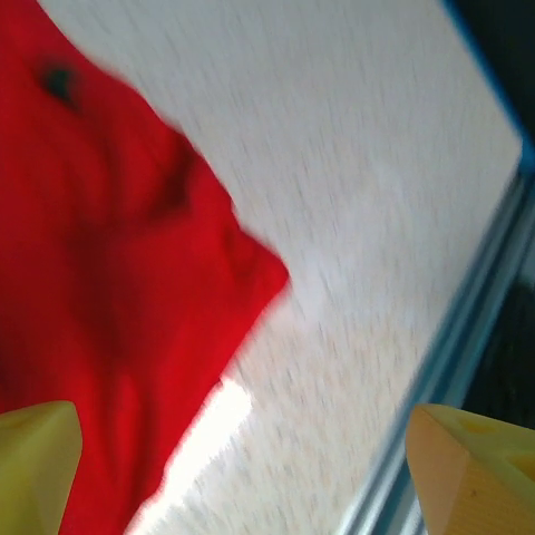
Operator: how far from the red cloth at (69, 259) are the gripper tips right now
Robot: The gap is 11.3 centimetres.
